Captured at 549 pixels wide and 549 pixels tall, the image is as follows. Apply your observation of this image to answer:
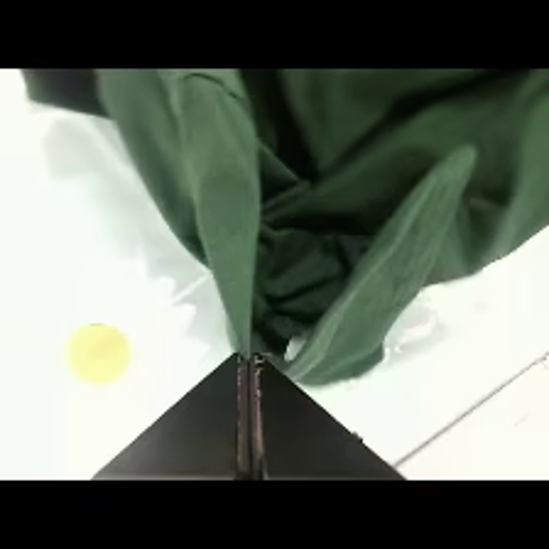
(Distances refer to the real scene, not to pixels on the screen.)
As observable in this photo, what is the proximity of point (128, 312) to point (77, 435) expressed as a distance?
0.268 ft

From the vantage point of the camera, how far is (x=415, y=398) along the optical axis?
0.389 m

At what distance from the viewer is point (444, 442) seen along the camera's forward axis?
0.407m

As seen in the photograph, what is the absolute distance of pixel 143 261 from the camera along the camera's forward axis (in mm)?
323

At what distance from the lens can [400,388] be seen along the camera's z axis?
0.385 m

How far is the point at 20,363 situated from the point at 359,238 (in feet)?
0.661

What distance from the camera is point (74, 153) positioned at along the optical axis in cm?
29.9

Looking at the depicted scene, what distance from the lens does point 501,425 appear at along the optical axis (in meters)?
0.412

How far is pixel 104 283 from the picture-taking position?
32.2 centimetres

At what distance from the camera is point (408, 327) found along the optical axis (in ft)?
1.221

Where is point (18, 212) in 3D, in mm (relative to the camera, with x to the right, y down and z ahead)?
(-122, -37, 302)

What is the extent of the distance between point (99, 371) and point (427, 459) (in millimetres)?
233

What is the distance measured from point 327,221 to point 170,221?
87mm

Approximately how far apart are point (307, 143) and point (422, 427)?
21.0 cm

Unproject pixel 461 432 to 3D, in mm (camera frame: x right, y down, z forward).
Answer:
(143, 103, 407)

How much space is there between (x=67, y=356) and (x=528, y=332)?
295 millimetres

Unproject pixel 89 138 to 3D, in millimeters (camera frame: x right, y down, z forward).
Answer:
(-84, -74, 299)

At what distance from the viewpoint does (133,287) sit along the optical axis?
0.327 meters

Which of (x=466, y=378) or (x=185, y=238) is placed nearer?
(x=185, y=238)
